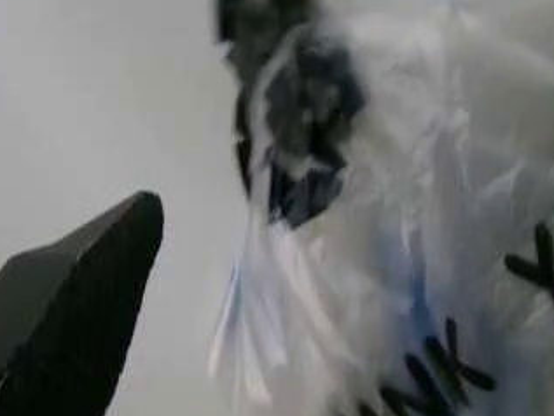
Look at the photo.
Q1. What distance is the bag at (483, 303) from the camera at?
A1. 230 mm

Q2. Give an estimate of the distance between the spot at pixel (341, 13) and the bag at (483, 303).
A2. 118 mm

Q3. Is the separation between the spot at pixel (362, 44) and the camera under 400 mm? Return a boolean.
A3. true

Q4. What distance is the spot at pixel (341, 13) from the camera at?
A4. 266 mm

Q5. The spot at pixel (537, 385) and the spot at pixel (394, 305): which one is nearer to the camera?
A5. the spot at pixel (537, 385)

